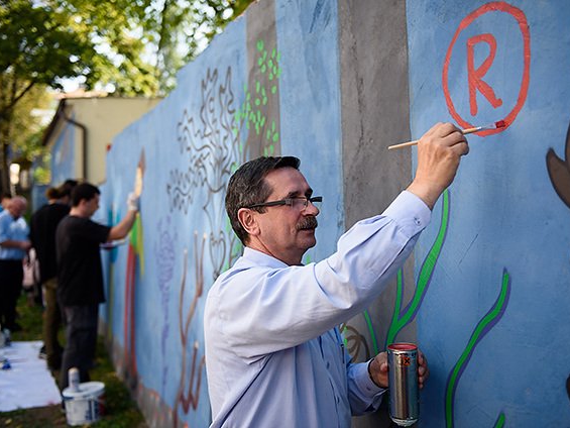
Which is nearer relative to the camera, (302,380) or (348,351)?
(302,380)

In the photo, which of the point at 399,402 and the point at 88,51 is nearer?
the point at 399,402

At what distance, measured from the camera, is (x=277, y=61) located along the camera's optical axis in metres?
2.99

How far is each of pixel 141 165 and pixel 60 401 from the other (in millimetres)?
2587

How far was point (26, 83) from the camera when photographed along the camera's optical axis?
27571mm

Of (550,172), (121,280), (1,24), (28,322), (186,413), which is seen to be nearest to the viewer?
(550,172)

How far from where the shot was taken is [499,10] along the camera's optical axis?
1.65 metres

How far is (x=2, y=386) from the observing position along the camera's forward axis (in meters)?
6.83

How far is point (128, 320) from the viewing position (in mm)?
6679

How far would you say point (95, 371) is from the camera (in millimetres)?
7336

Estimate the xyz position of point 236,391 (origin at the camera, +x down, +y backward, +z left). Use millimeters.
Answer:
(539, -1850, 147)

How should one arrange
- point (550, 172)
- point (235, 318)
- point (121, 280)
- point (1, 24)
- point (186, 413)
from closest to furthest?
point (550, 172) → point (235, 318) → point (186, 413) → point (121, 280) → point (1, 24)

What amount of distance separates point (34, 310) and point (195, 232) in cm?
827

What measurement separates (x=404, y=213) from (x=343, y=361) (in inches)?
30.9

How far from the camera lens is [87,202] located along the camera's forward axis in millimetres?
5694

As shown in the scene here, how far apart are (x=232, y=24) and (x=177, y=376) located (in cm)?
257

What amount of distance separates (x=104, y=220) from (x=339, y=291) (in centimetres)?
782

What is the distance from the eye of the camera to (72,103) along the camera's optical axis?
703 inches

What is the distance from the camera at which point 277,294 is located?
165 cm

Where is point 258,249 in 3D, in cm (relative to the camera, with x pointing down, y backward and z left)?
(12, -197, 8)

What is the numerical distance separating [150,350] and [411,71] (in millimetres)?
4212

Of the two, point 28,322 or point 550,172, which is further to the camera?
point 28,322

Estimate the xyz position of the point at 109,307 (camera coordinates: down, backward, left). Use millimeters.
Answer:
(1261, -8249, 2371)
